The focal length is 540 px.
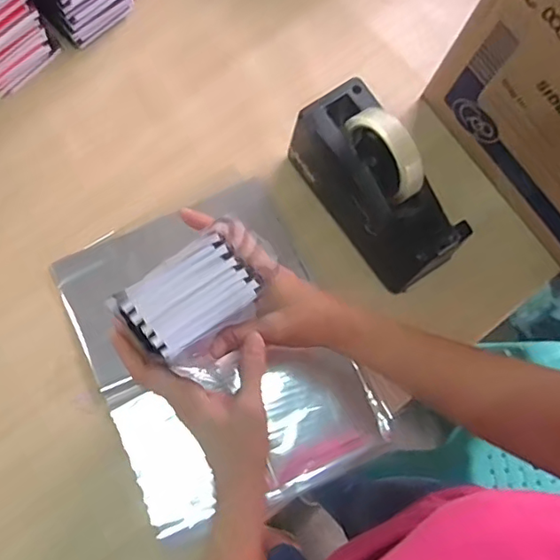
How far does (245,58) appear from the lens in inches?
26.92

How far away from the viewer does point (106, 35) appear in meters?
0.668

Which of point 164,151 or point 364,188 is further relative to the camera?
point 164,151

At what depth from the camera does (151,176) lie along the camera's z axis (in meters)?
0.627

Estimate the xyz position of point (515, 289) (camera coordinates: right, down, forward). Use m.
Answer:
(0.278, 0.014, 0.712)

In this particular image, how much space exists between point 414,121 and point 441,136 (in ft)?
0.127

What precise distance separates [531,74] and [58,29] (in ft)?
1.689

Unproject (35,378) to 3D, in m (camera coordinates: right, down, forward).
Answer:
(-0.262, 0.106, 0.544)

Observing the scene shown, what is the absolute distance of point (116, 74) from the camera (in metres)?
0.654

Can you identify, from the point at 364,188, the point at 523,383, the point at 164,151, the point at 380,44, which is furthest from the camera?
the point at 380,44

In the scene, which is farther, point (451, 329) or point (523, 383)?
point (451, 329)

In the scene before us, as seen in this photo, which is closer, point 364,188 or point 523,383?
point 523,383

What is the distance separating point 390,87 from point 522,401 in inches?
17.18

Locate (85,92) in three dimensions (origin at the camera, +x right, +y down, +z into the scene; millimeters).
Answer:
(-240, -228, 646)

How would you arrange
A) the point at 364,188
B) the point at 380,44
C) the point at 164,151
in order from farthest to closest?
the point at 380,44
the point at 164,151
the point at 364,188

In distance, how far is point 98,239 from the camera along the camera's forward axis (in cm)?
60.1

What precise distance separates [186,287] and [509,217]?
1.461 ft

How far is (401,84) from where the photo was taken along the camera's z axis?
70.8 cm

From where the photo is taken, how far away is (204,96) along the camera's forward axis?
0.656 metres

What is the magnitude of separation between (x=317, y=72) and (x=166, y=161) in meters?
0.218

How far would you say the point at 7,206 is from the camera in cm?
58.7

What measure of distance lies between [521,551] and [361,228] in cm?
39.7

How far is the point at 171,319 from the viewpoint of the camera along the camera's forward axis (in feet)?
1.257
